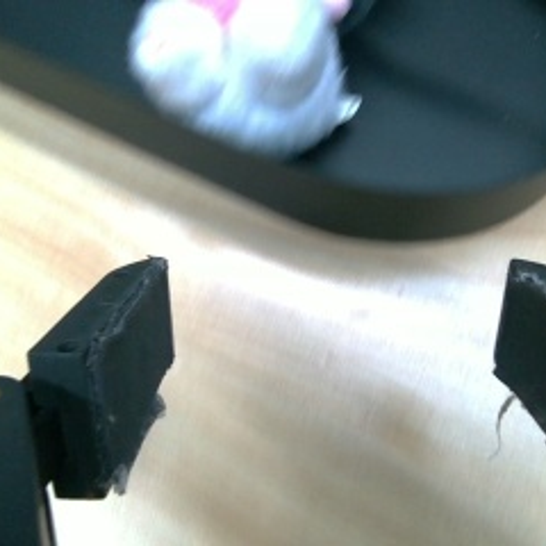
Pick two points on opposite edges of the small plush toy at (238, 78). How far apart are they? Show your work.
Actual size: about 5.6 cm
Edge pixels: (137, 78), (342, 78)
Size in the image = 342 - 137 = 205 px
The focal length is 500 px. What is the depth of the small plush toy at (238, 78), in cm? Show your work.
Depth = focal length * actual size / size in the image = 500 * 5.6 / 205 = 13.7 cm
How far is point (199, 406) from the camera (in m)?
0.130
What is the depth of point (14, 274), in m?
0.143
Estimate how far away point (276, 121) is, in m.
0.134
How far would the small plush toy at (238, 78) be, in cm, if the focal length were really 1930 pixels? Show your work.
Depth = focal length * actual size / size in the image = 1930 * 5.6 / 205 = 52.7 cm
